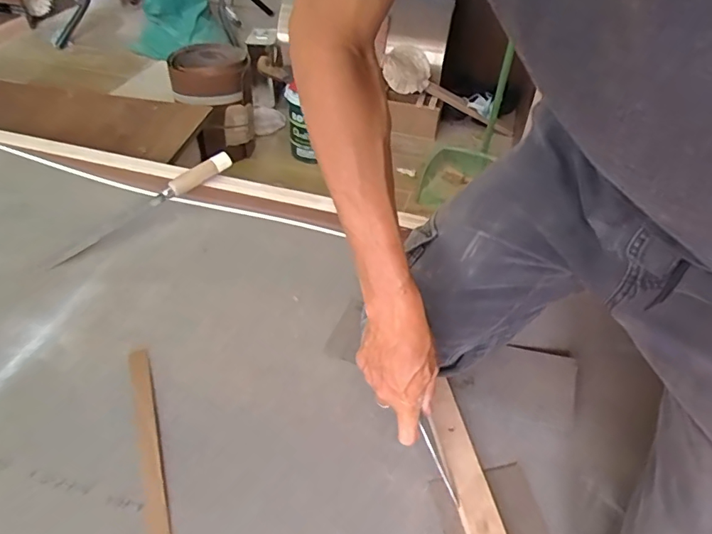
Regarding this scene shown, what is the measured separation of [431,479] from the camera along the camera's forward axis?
0.52 metres

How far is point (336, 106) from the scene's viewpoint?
387 millimetres

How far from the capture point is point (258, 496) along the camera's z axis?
1.635 ft

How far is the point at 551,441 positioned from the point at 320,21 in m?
0.49

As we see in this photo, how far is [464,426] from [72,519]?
0.40 meters

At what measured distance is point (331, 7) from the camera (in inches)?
13.89

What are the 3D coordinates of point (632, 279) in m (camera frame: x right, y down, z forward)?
(0.250, 0.011, 0.440)

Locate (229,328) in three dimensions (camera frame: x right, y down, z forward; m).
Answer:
(-0.167, 0.081, 0.644)

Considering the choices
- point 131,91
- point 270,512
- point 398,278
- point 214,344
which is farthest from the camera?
point 131,91

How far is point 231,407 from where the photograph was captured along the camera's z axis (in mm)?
567

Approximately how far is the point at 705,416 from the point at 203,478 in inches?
17.93

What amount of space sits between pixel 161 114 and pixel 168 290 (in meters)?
0.58

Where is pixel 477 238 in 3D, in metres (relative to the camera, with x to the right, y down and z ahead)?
(0.122, -0.028, 0.492)

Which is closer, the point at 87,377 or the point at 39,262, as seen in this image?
the point at 87,377

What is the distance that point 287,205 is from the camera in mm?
797

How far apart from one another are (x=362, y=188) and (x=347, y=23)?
4.96 inches

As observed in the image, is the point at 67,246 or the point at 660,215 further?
the point at 67,246

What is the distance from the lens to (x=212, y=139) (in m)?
1.48

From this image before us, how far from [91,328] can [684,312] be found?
660 millimetres

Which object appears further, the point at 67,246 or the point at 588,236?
the point at 67,246

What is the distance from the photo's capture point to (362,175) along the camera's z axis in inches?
16.11

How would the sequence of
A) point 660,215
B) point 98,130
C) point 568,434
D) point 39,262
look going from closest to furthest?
point 660,215 → point 568,434 → point 39,262 → point 98,130

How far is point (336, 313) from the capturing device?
2.218 ft
